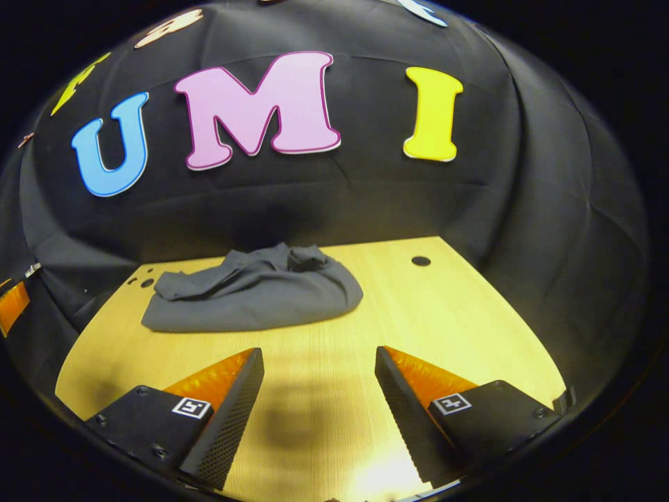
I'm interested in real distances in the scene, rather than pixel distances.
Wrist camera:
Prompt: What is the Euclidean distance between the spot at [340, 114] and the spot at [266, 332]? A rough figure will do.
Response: 536 mm.

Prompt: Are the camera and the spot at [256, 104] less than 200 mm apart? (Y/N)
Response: N.

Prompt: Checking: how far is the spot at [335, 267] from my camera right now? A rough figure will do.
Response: 456 mm.

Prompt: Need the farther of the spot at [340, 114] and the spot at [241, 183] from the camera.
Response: The spot at [241, 183].

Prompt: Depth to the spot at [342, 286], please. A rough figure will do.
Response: 434 mm.

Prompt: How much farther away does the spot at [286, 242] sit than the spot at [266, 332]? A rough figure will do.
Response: 265 mm.

